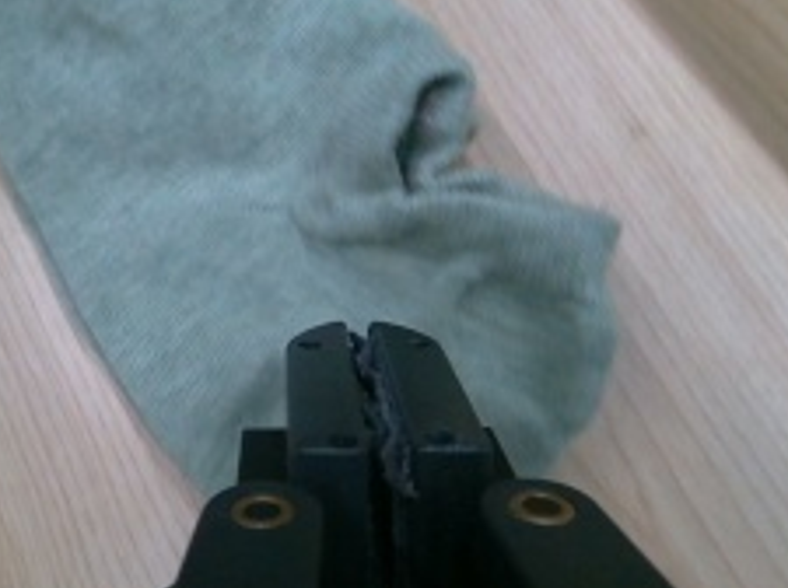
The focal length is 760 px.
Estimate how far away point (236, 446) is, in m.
0.128
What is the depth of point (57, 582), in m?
0.138
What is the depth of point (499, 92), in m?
0.145
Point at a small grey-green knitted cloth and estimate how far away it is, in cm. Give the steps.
Pixel: (218, 99)
Endpoints: (95, 337), (426, 30)
Apparent size = √((426 - 95)² + (337 - 30)²) = 451 px
Physical size ≈ 8.4 cm
Distance = focal length × physical size / apparent size = 760 × 8.4 / 451 = 14.2 cm
